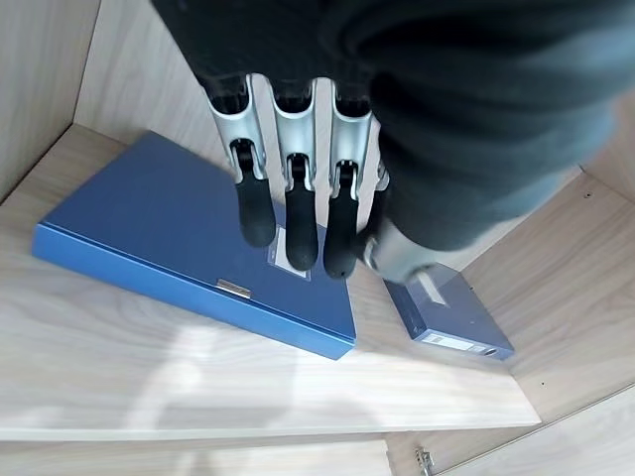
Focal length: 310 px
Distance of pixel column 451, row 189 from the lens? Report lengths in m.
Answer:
Approximately 0.063 m.
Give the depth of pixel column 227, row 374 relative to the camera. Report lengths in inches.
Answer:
Approximately 10.2 in.
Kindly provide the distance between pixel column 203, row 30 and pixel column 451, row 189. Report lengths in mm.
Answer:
Approximately 65 mm.
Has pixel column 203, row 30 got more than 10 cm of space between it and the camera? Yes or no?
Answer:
No.
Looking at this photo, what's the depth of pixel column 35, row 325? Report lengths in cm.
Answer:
Approximately 20.6 cm.
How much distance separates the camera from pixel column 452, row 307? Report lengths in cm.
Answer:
Approximately 58.0 cm.
